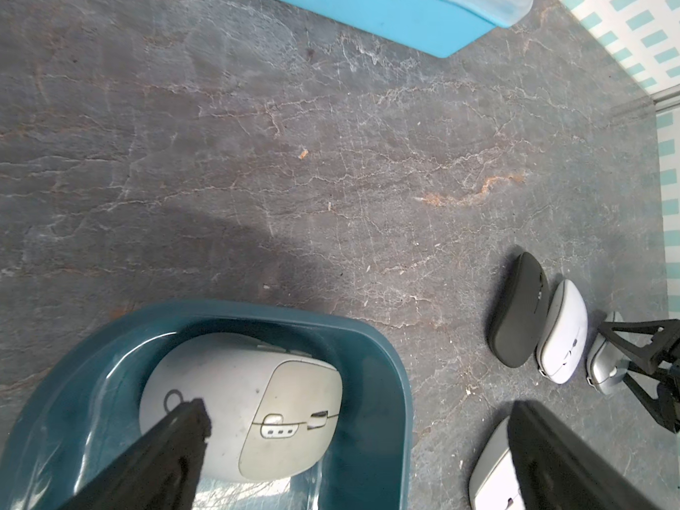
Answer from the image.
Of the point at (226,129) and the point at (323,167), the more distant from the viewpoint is the point at (323,167).
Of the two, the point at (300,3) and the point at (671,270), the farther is the point at (671,270).
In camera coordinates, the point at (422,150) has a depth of 11.5 in.
